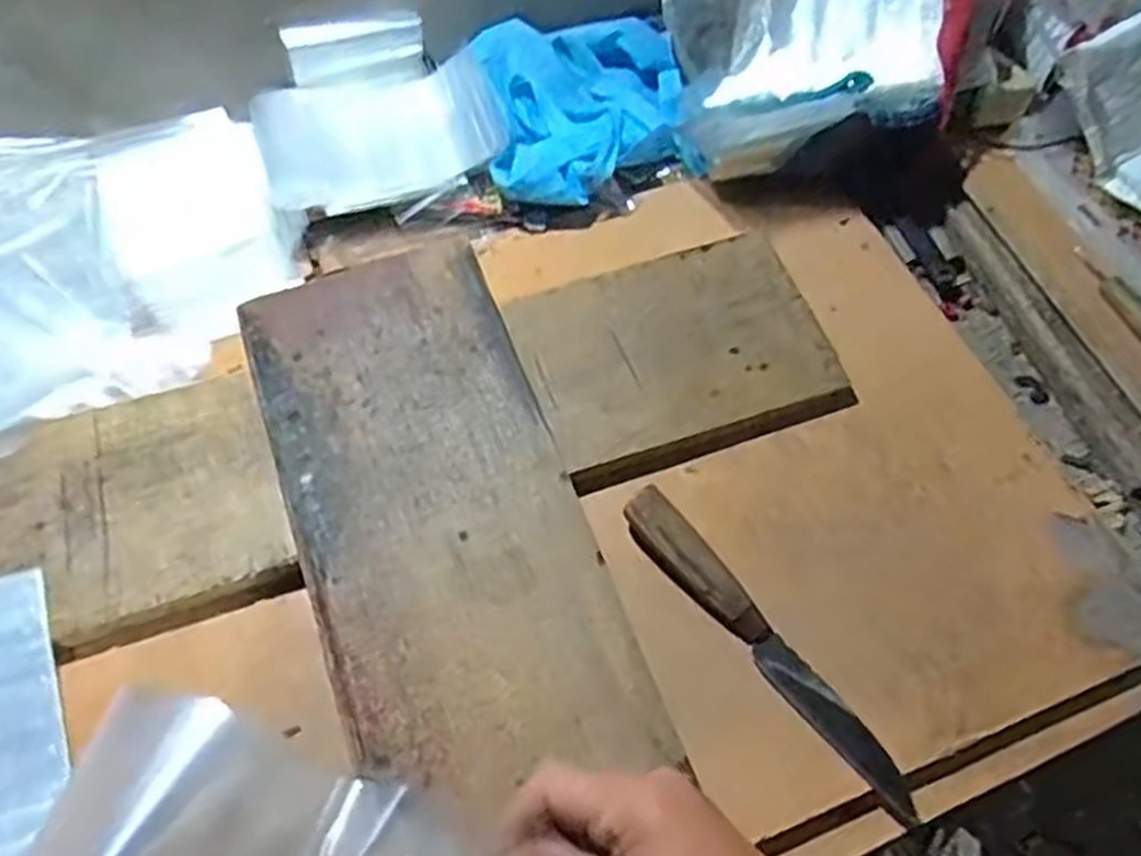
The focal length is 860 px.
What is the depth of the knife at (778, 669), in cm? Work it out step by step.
Opposite edges: (632, 497), (919, 822)
Physical size parallel to the image plane ≈ 28.1 cm
Apparent size = √((919 - 632)² + (822 - 497)²) = 434 px
Distance from the camera = focal length × physical size / apparent size = 860 × 28.1 / 434 = 55.7 cm
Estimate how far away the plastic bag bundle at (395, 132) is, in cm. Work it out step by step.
Opposite edges: (262, 162), (501, 112)
Physical size parallel to the image plane ≈ 20.7 cm
Apparent size = √((501 - 262)² + (162 - 112)²) = 244 px
Distance from the camera = focal length × physical size / apparent size = 860 × 20.7 / 244 = 73.0 cm
